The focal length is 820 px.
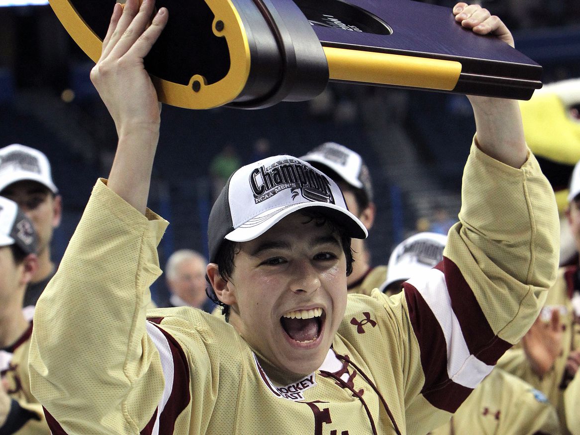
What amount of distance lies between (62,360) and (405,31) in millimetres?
852

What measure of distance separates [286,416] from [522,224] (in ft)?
2.20

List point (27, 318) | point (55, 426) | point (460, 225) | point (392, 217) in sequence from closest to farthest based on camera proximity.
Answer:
1. point (55, 426)
2. point (460, 225)
3. point (27, 318)
4. point (392, 217)

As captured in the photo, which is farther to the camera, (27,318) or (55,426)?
(27,318)

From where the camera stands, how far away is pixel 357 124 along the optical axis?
14.9 metres

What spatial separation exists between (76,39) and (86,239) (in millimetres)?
430

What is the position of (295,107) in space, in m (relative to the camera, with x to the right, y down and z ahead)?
(0.10, -2.00, 14.91)

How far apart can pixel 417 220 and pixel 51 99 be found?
7.47 meters

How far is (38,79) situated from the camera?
1458cm

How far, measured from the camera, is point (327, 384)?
1698mm

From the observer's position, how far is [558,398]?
281cm

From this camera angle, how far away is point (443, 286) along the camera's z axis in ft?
6.20

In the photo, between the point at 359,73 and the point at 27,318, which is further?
the point at 27,318

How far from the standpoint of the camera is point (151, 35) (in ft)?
4.29

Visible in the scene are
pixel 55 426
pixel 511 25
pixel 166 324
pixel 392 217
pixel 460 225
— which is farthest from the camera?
pixel 511 25

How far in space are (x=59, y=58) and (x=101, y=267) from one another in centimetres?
1367

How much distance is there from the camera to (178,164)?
14014 mm

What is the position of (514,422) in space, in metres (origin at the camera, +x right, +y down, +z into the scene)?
(0.71, 0.65, 2.58)

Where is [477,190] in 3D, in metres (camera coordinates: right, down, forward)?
(0.42, -0.06, 1.81)

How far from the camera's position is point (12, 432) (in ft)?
8.05

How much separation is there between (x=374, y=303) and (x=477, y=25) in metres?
0.67

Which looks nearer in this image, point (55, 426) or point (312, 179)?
point (55, 426)

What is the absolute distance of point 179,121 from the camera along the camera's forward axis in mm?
15055
